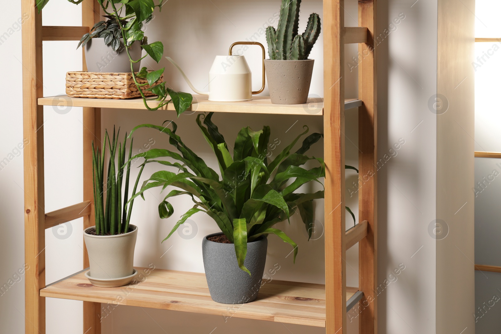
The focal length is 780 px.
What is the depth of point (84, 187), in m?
2.41
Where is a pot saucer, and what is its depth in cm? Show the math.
Pixel: (111, 280)
Edges: (89, 280), (133, 278)
Span in the image = √((133 - 89)² + (280 - 278)²) = 44 px
True span ≈ 12.4 cm
Distance = focal length · true span / span in the image = 780 · 12.4 / 44 = 219.8 cm
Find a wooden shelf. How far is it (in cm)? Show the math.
Pixel: (203, 105)
Edges: (38, 102), (361, 105)
Span in the image = √((361 - 38)² + (105 - 102)²) = 323 px
True span ≈ 81.2 cm
Distance = focal length · true span / span in the image = 780 · 81.2 / 323 = 196.1 cm
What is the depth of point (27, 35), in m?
2.06
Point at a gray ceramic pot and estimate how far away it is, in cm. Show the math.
Pixel: (231, 272)
Edges: (205, 236), (255, 298)
Span in the image = √((255 - 205)² + (298 - 236)²) = 80 px
True span ≈ 20.7 cm
Distance = focal length · true span / span in the image = 780 · 20.7 / 80 = 201.8 cm
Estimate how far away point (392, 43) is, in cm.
211.2
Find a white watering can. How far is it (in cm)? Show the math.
Pixel: (229, 76)
Edges: (189, 85), (263, 68)
Span in the image = √((263 - 189)² + (85 - 68)²) = 76 px
True span ≈ 19.8 cm
Distance = focal length · true span / span in the image = 780 · 19.8 / 76 = 203.2 cm
